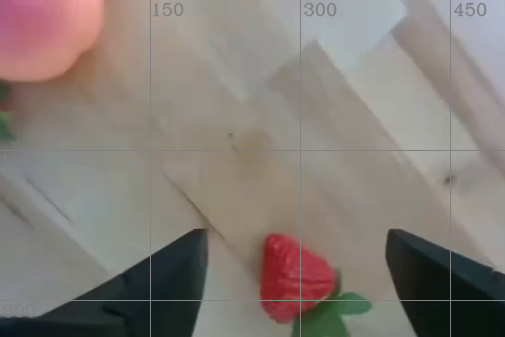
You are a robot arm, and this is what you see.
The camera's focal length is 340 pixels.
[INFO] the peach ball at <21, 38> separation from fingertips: 11cm
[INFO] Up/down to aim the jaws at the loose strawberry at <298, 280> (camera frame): down
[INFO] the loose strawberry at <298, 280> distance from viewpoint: 13cm
